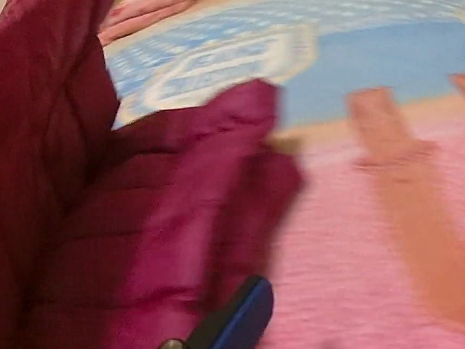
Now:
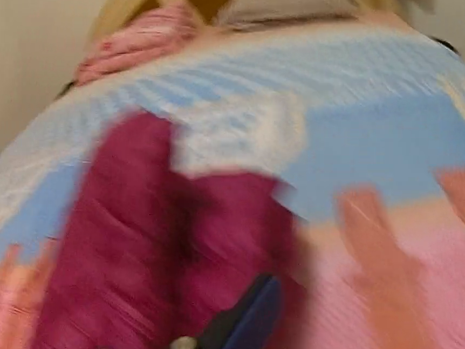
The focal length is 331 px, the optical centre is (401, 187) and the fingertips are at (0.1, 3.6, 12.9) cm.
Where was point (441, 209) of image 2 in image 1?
[456, 103]
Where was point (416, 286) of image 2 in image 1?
[430, 166]
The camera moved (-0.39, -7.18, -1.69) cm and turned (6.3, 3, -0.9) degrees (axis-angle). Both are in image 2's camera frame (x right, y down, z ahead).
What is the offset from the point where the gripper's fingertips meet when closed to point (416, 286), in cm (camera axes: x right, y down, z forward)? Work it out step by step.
Match in image 1: (430, 166)
Lens distortion: small
Corrected for the turn = (430, 166) rotated by (-6.3, -3, 0.9) degrees = (413, 203)
Parallax in y = 203 - 286 = -83 px
Pixels from centre = 203 - 187 = 16 px
Depth = (focal length * move down - pixels from centre * move ahead) / parallax = (331 * (-7.18) - 16 * (-1.69)) / (-83) = (-2376.58 - (-27.04)) / (-83) = -2349.54 / (-83) = 28.3 cm
Right of the camera ~ 1.3 cm
Down from the camera ~ 8.7 cm
Offset = (right, down, depth) - fingertips = (1.3, 8.7, 28.3) - (0.1, 3.6, 12.9) = (1.2, 5.1, 15.4) cm
If I closed now, would that point be between the fingertips? no
